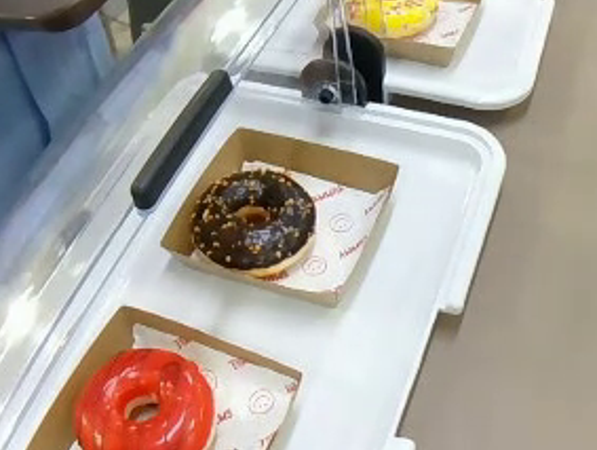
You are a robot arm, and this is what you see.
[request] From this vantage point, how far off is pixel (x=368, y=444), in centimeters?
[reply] approx. 46.1 cm
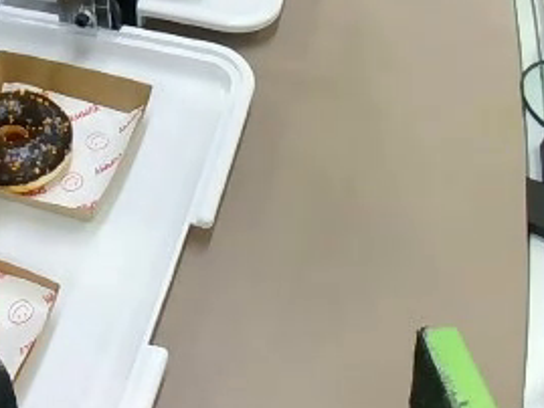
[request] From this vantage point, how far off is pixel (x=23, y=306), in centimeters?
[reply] approx. 47.0 cm
